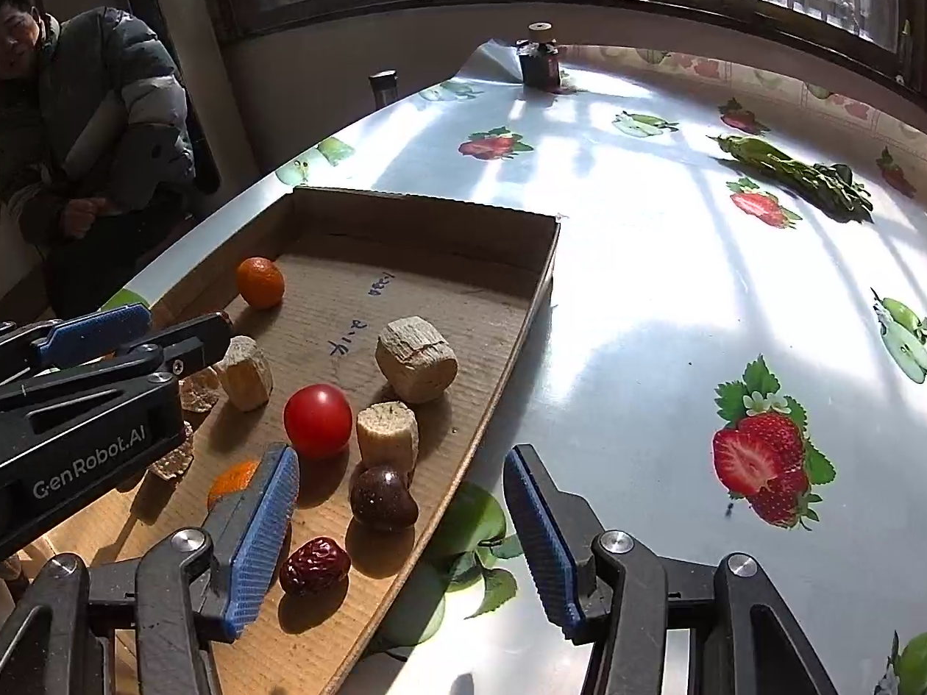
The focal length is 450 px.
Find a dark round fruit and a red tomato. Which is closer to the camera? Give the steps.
Dark round fruit: at (384, 494), depth ≈ 15.5 cm
Red tomato: at (318, 421), depth ≈ 18.0 cm
Comparison: 15.5 < 18.0
Answer: dark round fruit
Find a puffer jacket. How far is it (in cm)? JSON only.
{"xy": [97, 121], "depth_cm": 73.4}
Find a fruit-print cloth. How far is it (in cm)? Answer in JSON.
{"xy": [700, 298], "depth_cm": 22.5}
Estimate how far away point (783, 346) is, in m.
0.187
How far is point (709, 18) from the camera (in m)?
0.733
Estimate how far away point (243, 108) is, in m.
1.830
